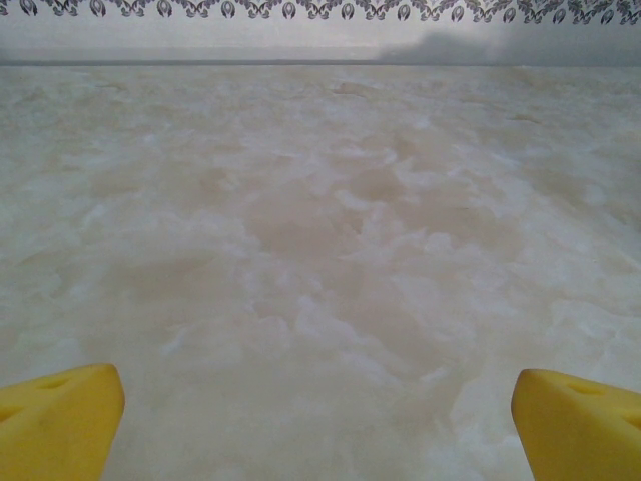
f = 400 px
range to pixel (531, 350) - 0.187 meters.
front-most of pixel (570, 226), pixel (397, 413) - Pixel (397, 413).
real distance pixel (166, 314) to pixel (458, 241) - 0.168 meters.
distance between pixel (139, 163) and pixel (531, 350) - 0.264 meters.
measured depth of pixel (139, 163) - 0.273 meters.
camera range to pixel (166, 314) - 0.191 meters.
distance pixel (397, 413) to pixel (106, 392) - 0.117 meters.
